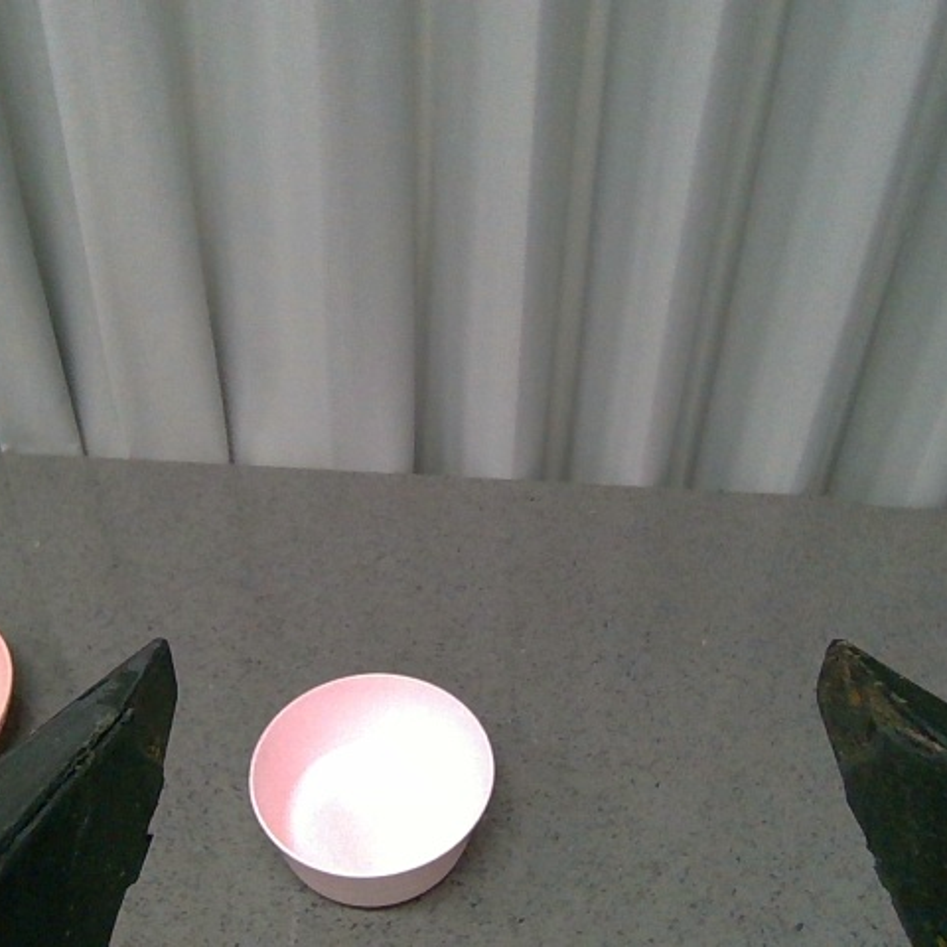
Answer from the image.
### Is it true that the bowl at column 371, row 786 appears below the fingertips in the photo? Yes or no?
yes

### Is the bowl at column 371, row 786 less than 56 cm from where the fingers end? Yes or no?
yes

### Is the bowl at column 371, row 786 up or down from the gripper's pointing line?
down

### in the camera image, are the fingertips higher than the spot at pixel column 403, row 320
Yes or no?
no

